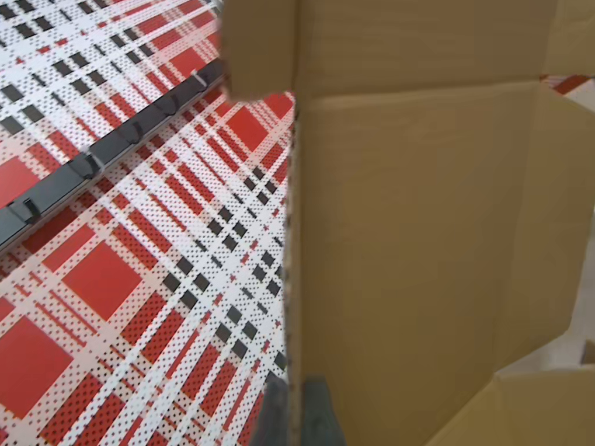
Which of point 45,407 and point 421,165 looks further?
point 45,407

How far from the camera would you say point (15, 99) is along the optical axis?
0.500m

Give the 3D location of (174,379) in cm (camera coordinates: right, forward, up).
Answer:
(-15.6, 52.6, -18.2)

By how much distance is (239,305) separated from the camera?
618 millimetres

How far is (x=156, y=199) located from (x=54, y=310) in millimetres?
188

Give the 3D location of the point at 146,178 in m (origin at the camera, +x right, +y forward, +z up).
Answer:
(-0.223, 0.582, 0.063)

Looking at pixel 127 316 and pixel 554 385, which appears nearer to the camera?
pixel 554 385

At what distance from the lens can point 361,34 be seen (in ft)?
0.295

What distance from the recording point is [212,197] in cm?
64.5

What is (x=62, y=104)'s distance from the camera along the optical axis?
0.536 m

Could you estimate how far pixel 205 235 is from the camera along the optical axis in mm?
617

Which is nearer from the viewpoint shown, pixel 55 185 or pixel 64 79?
pixel 55 185

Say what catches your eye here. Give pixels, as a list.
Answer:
- upright panel (424,206)

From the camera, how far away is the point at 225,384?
1.860ft

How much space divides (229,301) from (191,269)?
73 mm

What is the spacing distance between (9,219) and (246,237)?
33.1 centimetres

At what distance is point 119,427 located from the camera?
473 mm

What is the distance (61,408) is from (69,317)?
88 millimetres
